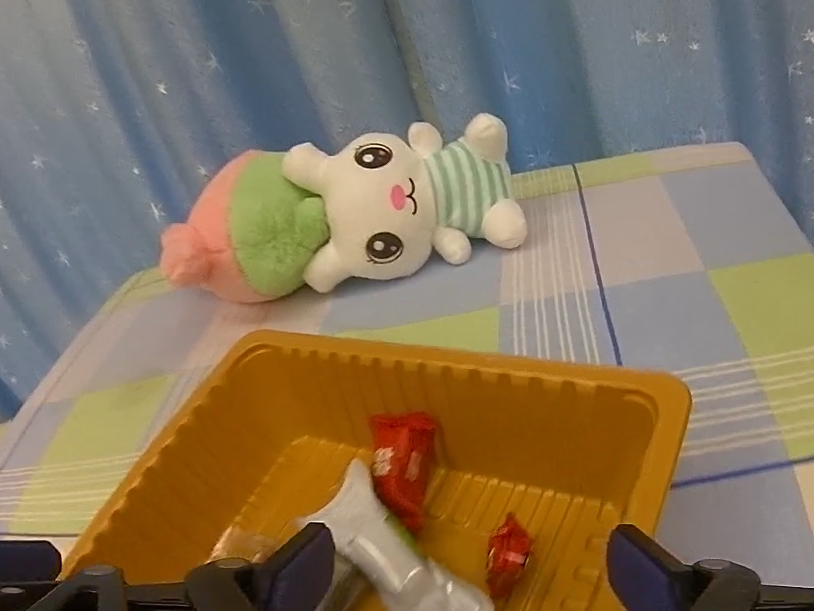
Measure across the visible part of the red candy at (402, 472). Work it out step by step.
Actual size: about 2.9 cm
Opposite edges: (373, 474), (429, 471)
Size in pixels = sqrt((429 - 373)^2 + (474 - 471)^2) = 56 px
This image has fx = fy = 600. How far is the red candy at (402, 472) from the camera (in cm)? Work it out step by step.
Distance from the camera = focal length * actual size / size in pixels = 600 * 2.9 / 56 = 31.1 cm
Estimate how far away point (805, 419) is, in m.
0.28
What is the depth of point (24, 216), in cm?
74.0
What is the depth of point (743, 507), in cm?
25.5
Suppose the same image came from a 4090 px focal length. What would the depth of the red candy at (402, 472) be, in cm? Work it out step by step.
Distance from the camera = focal length * actual size / size in pixels = 4090 * 2.9 / 56 = 211.8 cm
